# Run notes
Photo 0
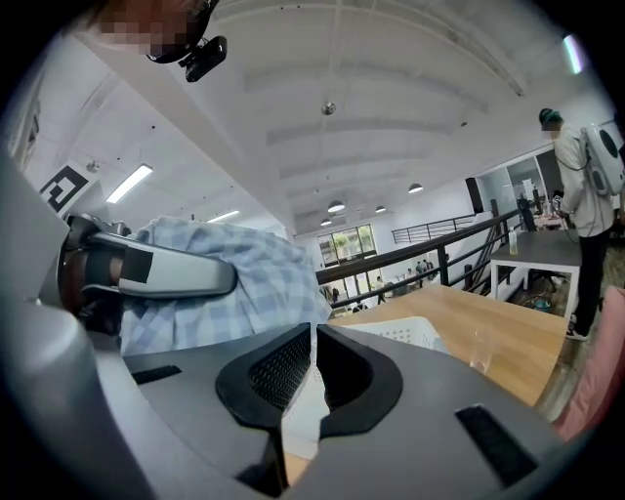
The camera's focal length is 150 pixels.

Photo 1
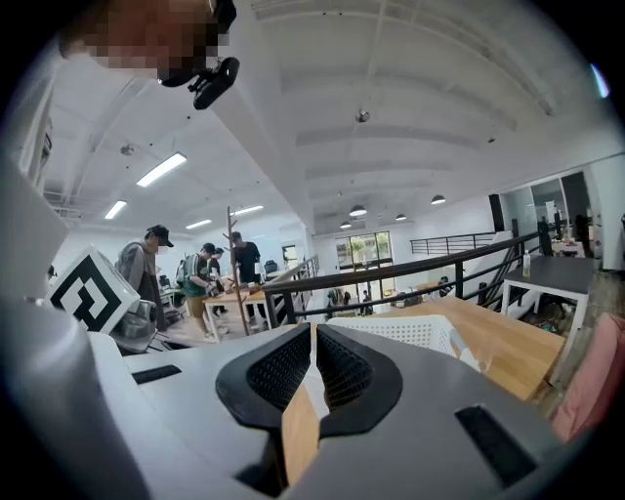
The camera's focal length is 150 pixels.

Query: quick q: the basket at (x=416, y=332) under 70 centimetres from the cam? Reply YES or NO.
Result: YES
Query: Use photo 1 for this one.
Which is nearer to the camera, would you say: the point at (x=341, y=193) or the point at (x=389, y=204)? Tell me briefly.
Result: The point at (x=341, y=193), I think.
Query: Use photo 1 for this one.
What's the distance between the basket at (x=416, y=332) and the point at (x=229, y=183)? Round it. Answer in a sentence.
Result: They're about 502 centimetres apart.
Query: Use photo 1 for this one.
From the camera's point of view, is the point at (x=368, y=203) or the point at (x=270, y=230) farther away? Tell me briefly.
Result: The point at (x=368, y=203), by depth.
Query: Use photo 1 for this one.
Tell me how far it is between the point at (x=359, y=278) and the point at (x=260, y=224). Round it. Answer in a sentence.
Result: My estimate is 518 centimetres.
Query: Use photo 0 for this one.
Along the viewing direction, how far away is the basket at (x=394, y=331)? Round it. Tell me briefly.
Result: Roughly 27 centimetres.
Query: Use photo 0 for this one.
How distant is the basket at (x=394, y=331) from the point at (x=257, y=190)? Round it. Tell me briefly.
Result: Close to 245 centimetres.
